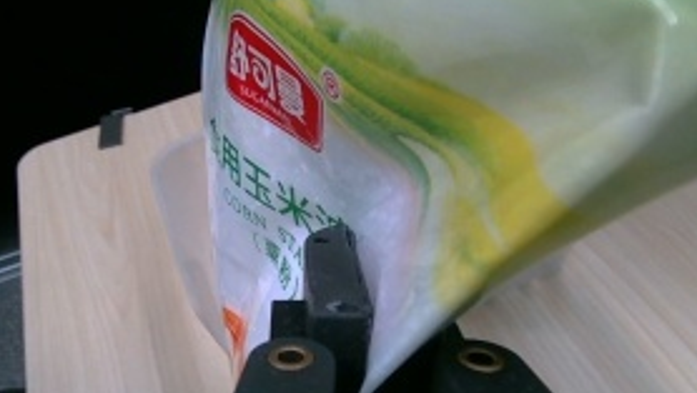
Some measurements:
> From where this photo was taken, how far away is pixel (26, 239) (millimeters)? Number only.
398
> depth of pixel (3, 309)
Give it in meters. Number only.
1.117
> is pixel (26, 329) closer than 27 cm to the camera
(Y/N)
N
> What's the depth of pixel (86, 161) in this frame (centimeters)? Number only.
45.5
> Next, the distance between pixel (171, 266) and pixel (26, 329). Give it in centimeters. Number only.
10.5
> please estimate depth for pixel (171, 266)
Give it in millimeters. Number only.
376
